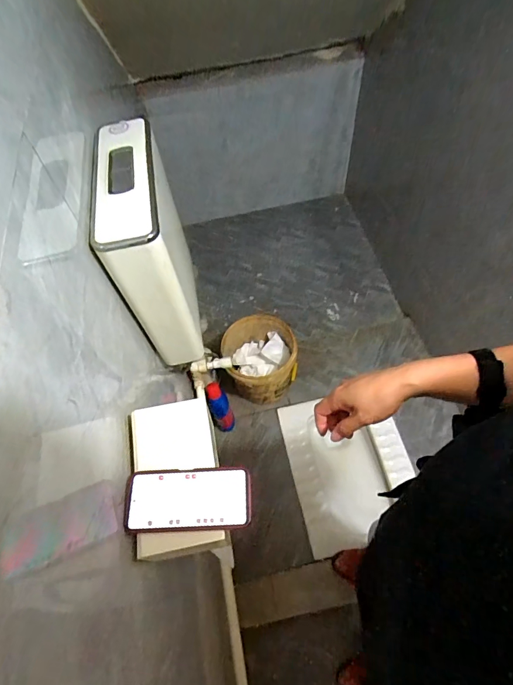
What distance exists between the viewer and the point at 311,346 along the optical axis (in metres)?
1.570

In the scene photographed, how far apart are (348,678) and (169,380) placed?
39.82 inches

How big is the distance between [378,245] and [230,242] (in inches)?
28.67

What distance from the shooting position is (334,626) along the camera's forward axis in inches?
44.57

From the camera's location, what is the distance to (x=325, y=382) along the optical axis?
1.510 meters

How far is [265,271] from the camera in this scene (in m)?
1.842

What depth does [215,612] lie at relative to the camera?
95.5 cm

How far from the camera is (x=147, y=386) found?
44.43 inches

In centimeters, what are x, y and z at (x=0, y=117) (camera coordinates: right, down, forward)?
(-28.3, -24.9, 44.1)

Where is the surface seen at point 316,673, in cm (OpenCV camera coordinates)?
(17.4, 96.1, 108.7)

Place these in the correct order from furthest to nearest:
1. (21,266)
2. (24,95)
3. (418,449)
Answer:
(418,449) > (24,95) > (21,266)

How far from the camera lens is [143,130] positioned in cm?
77.3

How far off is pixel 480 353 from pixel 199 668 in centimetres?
92.7

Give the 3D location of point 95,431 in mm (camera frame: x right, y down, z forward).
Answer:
(-210, 116, 504)

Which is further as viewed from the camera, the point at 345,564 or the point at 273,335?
the point at 273,335

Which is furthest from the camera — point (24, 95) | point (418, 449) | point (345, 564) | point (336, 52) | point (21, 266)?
point (336, 52)

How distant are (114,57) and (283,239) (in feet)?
3.178

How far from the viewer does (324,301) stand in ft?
5.627

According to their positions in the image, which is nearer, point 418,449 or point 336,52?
point 418,449

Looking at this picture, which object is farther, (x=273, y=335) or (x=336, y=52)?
(x=336, y=52)

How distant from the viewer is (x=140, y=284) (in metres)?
0.685

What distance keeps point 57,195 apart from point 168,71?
1.233m

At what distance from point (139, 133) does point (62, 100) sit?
0.474 feet
